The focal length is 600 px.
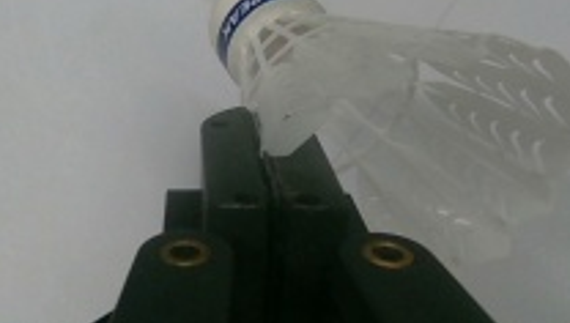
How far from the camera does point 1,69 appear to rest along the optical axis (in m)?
0.204

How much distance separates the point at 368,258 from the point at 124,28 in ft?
0.521

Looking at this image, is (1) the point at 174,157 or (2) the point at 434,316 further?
(1) the point at 174,157

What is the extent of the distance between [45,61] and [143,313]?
16.6 cm

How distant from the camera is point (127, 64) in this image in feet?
0.657

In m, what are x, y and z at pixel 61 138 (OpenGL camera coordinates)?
(-0.075, 0.008, -0.191)

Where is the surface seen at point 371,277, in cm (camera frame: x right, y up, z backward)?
(1.0, -1.4, -7.2)

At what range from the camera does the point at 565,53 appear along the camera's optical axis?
0.191 metres

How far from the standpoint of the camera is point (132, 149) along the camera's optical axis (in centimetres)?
18.7

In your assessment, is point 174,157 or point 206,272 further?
point 174,157

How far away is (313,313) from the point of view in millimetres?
82

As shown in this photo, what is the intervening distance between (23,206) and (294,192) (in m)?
0.130

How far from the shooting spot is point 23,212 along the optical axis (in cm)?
18.1

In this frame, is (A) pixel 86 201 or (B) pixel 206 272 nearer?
(B) pixel 206 272

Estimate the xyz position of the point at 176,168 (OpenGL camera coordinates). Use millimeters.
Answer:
(-34, -2, -184)

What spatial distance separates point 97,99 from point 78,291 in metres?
0.065

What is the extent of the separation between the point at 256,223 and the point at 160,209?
0.338 feet

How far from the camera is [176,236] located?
76 mm

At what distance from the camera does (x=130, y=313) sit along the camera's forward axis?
62mm

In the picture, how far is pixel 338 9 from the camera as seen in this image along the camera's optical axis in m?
0.203
